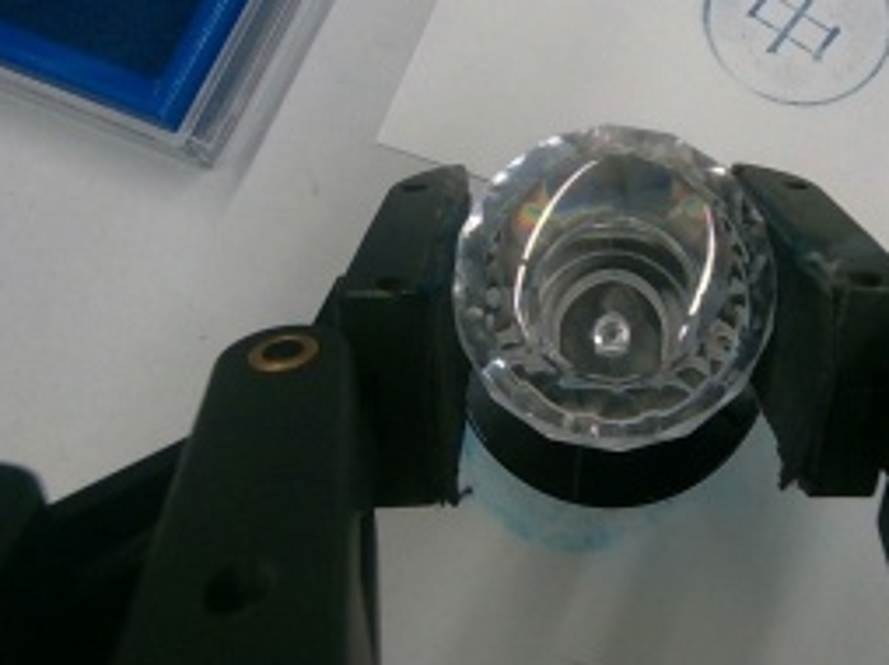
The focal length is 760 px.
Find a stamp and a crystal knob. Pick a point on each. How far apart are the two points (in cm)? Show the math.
Stamp: pixel (799, 12), depth: about 16.0 cm
Crystal knob: pixel (614, 288), depth: about 9.8 cm
Difference across the image: about 7.3 cm
Depth difference = 16.0 - 9.8 = 6.2 cm
Total distance = sqrt(difference across the image^2 + depth difference^2) = sqrt(7.3^2 + 6.2^2) = 9.6 cm
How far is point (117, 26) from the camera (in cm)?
14.9
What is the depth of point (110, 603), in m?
0.065
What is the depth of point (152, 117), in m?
0.143
